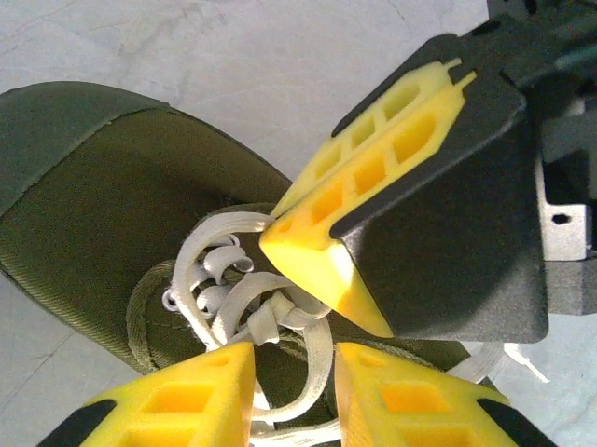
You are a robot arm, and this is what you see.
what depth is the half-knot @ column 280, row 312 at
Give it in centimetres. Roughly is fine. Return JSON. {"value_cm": 11}
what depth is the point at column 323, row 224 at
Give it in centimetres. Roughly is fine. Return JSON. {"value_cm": 8}
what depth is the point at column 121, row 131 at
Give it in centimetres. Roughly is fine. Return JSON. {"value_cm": 15}
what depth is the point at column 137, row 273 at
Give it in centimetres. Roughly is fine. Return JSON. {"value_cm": 14}
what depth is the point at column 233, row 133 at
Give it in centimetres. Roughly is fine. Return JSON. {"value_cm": 20}
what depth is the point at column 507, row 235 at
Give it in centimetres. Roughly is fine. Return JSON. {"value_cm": 6}
